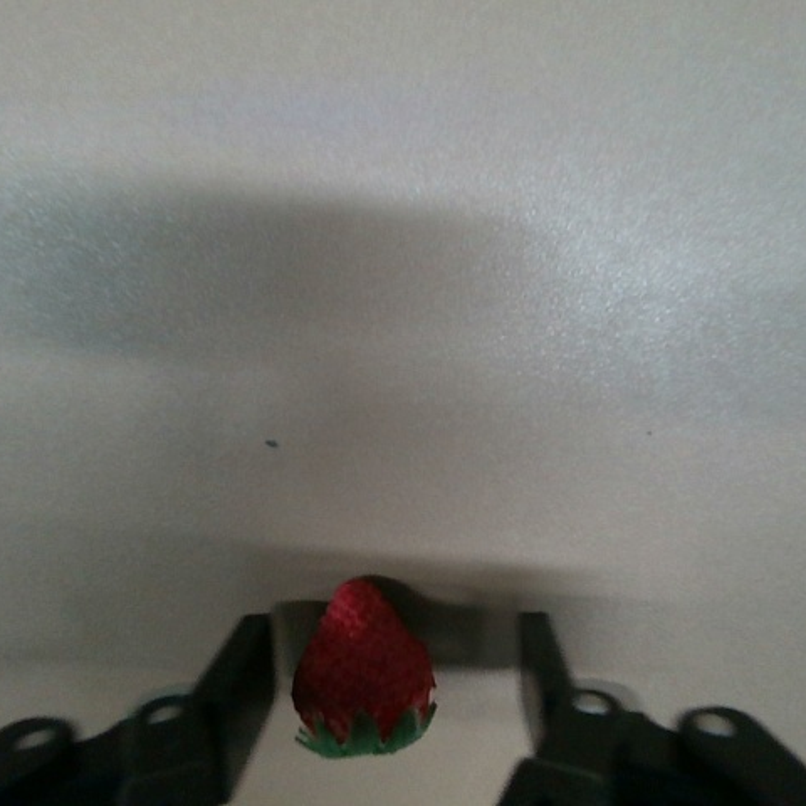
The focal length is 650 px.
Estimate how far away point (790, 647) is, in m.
0.163
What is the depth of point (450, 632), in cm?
16.1
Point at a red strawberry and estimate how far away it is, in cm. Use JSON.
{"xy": [365, 664], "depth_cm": 14.0}
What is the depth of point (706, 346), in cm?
14.8
